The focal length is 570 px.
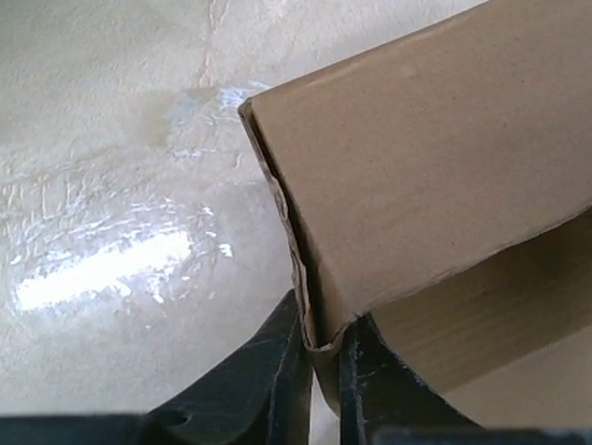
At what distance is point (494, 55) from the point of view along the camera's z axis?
123 millimetres

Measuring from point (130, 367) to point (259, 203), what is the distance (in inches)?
3.00

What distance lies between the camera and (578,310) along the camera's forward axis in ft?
0.690

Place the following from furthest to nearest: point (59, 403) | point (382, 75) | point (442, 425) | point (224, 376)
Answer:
point (59, 403), point (382, 75), point (224, 376), point (442, 425)

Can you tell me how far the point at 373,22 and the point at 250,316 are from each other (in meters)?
0.122

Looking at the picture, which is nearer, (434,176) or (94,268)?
(434,176)

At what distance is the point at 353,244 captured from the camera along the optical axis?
11.1 centimetres

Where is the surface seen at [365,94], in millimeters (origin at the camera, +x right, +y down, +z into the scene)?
(15, -28, 125)

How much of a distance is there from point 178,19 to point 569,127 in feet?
0.526

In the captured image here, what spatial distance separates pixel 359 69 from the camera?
0.129 meters

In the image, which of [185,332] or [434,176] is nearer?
[434,176]

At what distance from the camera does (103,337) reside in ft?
0.715

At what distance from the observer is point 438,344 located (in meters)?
0.207

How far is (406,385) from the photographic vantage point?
8.7 centimetres

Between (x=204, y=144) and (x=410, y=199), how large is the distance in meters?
0.124

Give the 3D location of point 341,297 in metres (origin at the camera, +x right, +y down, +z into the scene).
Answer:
(0.009, 0.014, 0.108)

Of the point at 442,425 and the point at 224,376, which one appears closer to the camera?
the point at 442,425

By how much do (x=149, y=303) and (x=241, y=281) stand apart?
3.5 centimetres

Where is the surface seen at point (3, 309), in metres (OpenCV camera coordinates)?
(-0.105, 0.031, 0.219)

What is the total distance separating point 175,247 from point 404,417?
0.157 m

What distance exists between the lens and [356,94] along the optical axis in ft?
0.412

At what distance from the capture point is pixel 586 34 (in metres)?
0.121

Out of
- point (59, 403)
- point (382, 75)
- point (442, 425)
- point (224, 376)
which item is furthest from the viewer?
point (59, 403)
